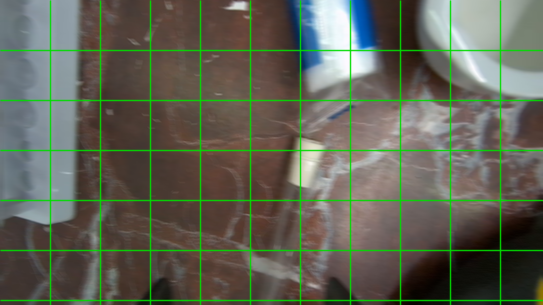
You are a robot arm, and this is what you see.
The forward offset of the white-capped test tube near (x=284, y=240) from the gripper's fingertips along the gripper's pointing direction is 4.2 cm.
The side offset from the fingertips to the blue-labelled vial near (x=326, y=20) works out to 3.1 cm to the right.
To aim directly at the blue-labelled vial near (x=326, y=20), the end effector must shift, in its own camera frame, up.
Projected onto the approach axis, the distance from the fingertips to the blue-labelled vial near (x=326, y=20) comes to 4.1 cm.
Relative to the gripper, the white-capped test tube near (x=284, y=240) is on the right.
